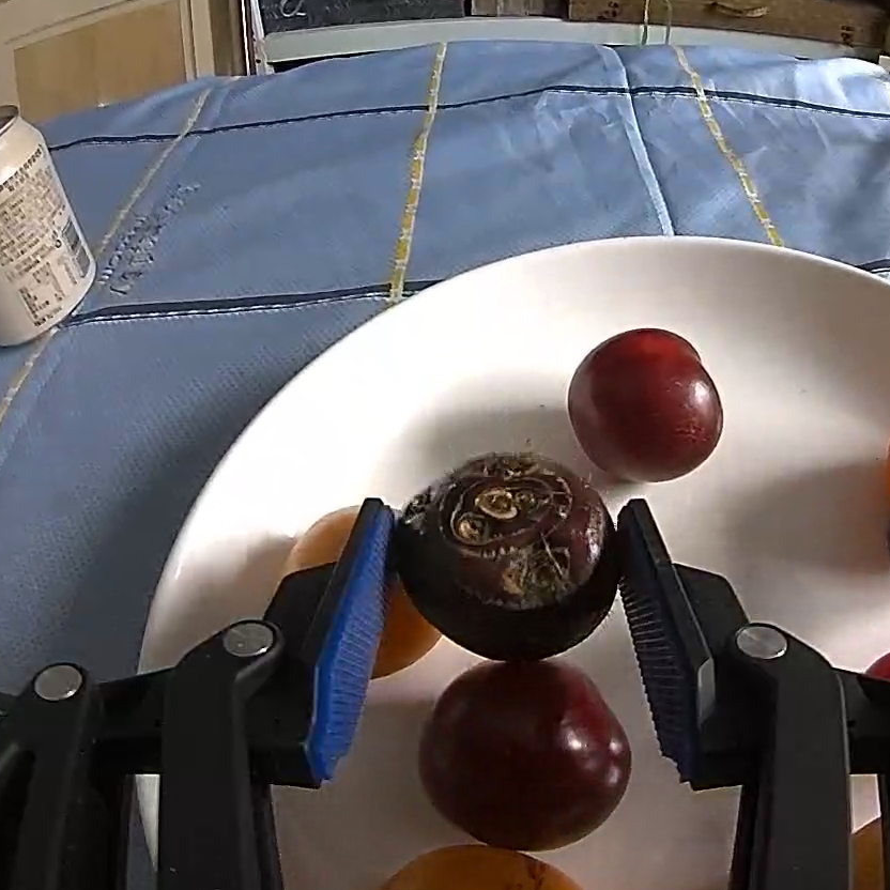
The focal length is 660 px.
How wide does the small red fruit at (643, 396) measure?
[A] 14mm [B] 22mm [C] 59mm [D] 36mm
Answer:
[D]
What is the distance between the camera and the white plate?
[A] 316mm [B] 195mm
Answer:
[B]
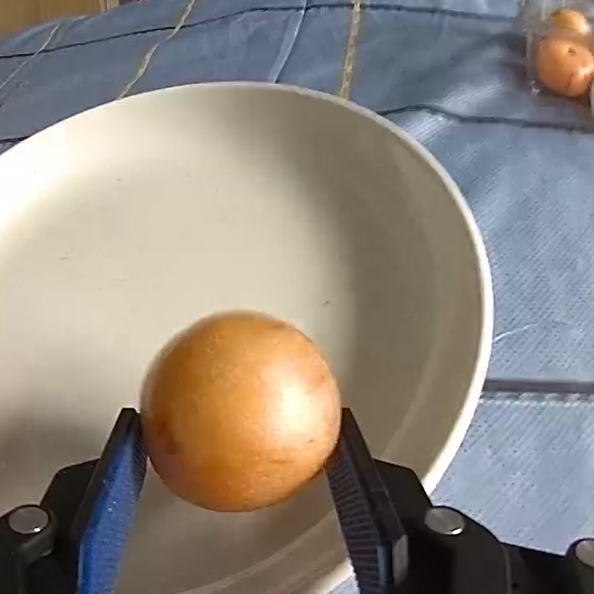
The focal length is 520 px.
How wide does the round yellow-orange fruit at (243, 392) measure?
[A] 9mm [B] 41mm [C] 19mm
Answer:
[B]
What is the distance between the camera and the white oval plate?
[A] 242mm [B] 151mm [C] 387mm
Answer:
[A]
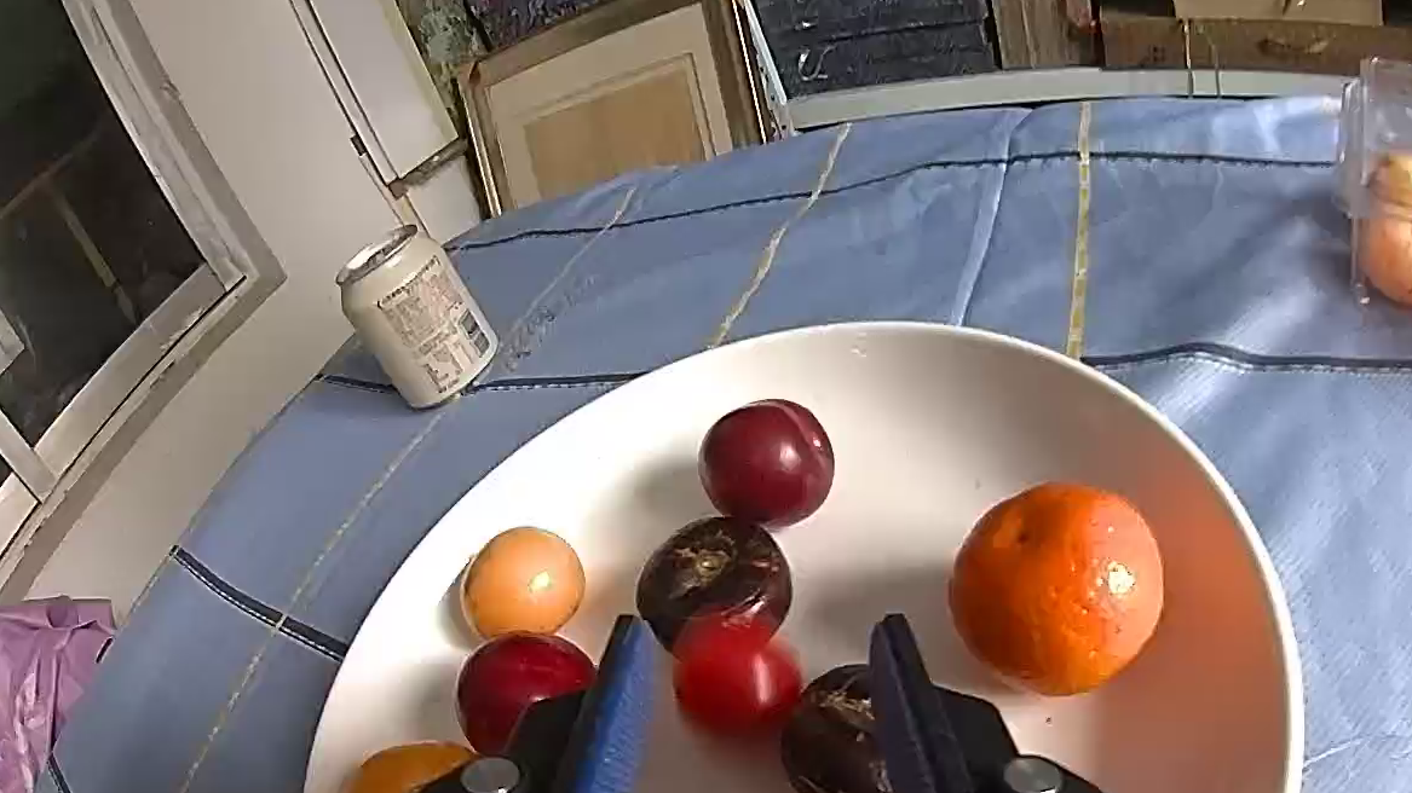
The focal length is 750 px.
How wide does the red fruit at (766, 457) measure?
[A] 17mm [B] 8mm [C] 38mm
Answer:
[C]
What is the distance between the camera and the white plate?
[A] 259mm [B] 561mm
Answer:
[A]
